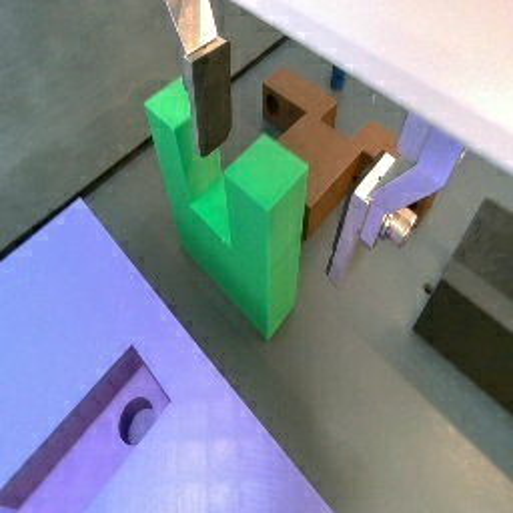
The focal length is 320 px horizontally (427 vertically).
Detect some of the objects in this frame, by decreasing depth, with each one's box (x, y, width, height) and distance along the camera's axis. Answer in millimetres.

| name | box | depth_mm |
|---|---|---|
| brown block | [263, 70, 134, 168] | 291 |
| black block | [415, 200, 98, 213] | 180 |
| purple board with slot | [0, 200, 331, 313] | 171 |
| green U-shaped block | [146, 80, 161, 259] | 163 |

